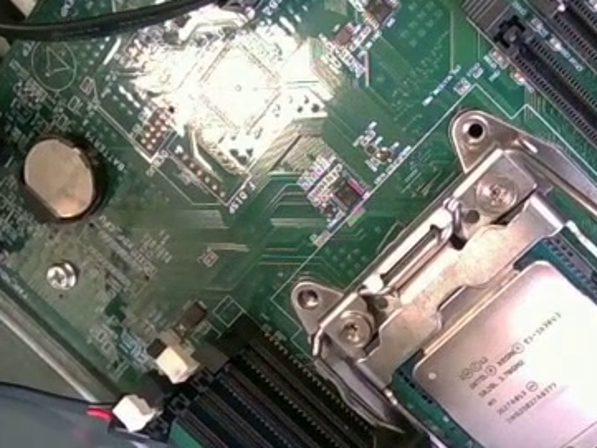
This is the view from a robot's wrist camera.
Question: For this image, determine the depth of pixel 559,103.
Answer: 0.129 meters.

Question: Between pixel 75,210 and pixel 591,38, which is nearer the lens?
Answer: Pixel 591,38.

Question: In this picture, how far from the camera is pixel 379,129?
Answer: 0.147 meters.

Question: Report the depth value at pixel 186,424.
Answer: 0.176 meters.

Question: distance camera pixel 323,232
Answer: 0.157 meters.

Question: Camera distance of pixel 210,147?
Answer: 0.161 meters.

